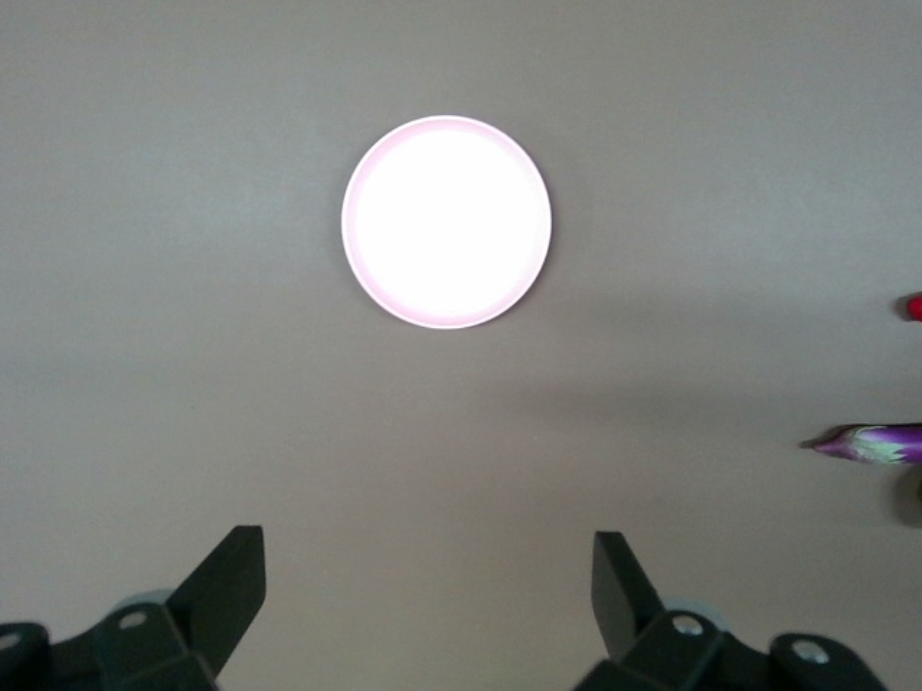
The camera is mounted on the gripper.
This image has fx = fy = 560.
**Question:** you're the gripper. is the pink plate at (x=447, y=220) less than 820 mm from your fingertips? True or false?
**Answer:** True.

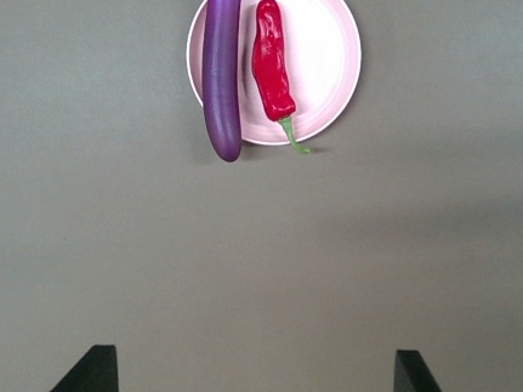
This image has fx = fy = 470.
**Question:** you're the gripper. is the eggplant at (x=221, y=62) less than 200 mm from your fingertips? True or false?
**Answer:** False.

